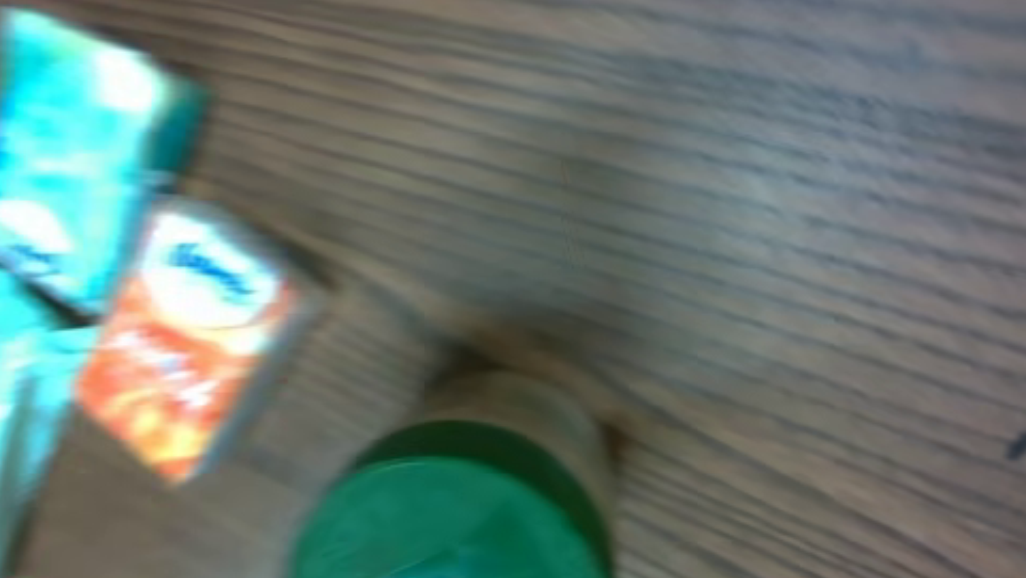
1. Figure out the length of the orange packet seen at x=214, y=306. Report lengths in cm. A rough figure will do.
8 cm
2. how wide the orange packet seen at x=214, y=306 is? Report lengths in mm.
50 mm
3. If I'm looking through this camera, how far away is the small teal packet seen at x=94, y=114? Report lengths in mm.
190 mm
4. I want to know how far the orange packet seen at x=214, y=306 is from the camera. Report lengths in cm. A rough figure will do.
19 cm
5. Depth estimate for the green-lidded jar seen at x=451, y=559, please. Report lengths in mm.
126 mm
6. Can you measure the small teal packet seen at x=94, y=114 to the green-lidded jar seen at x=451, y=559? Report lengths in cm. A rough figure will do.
16 cm
